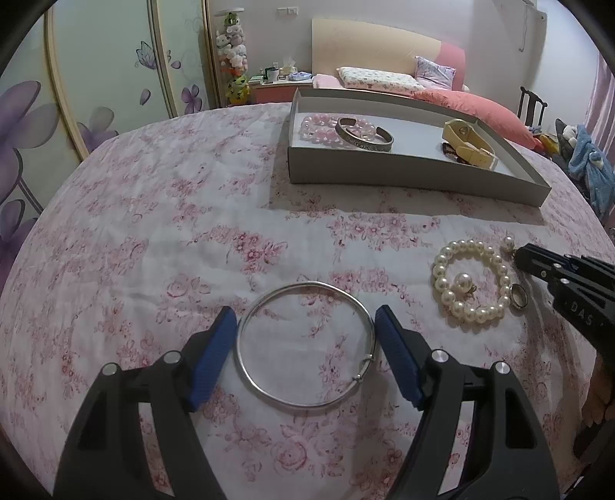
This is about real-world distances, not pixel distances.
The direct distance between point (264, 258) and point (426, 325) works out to 105 mm.
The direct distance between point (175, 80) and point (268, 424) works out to 1702 mm.
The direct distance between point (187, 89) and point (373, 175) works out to 1737 mm.
